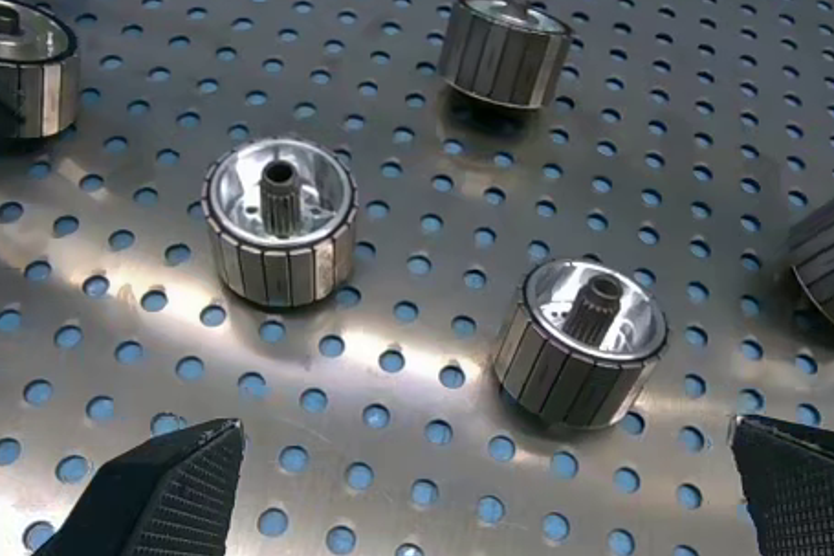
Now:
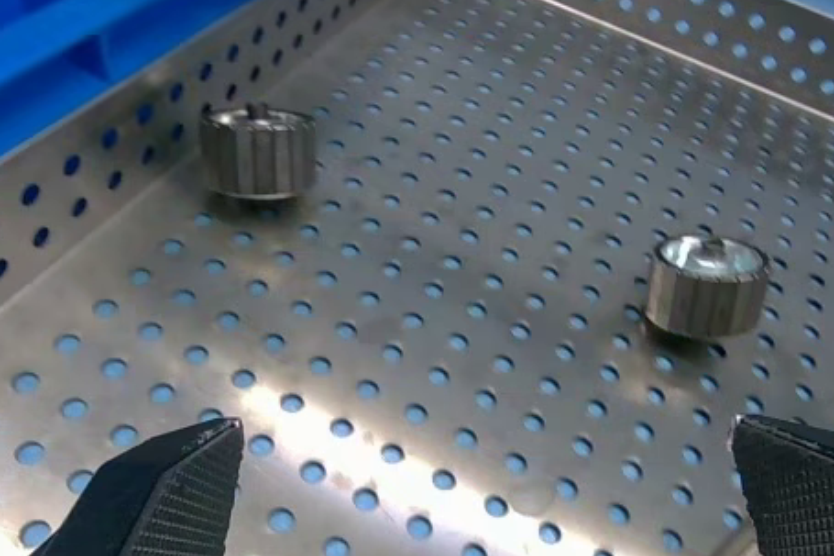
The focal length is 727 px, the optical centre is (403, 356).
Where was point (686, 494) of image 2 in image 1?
[480, 277]
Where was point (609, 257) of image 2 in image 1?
[390, 47]
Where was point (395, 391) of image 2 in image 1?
[154, 236]
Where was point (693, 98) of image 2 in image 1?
out of view
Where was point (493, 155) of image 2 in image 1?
out of view
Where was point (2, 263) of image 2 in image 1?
out of view
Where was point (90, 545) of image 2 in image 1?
on the gripper
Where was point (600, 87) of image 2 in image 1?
out of view
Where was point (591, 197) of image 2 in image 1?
out of view
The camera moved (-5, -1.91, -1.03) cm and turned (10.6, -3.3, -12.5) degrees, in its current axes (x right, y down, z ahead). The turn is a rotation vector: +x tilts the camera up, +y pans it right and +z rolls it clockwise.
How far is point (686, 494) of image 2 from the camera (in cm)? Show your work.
In image 1: (480, 277)
Lens distortion: small
Without the rotation = (480, 277) rotated by (-10.6, 3.3, 12.5) degrees = (523, 434)
Shift in x = 523 - 686 = -163 px
Pixels from centre = 523 - 403 = 120 px
Depth = (focal length · move right - pixels from centre · move ahead) / shift = (727 · (-5) - 120 · (-1.03)) / (-163) = (-3635 - (-123.6)) / (-163) = -3511.4 / (-163) = 21.5 cm
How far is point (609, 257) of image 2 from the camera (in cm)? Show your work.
In image 1: (390, 47)
Lens distortion: small
Without the rotation = (390, 47) rotated by (-10.6, 3.3, 12.5) degrees = (481, 203)
Shift in x = 481 - 609 = -128 px
Pixels from centre = 481 - 403 = 78 px
Depth = (focal length · move right - pixels from centre · move ahead) / shift = (727 · (-5) - 78 · (-1.03)) / (-128) = (-3635 - (-80.34)) / (-128) = -3554.66 / (-128) = 27.8 cm
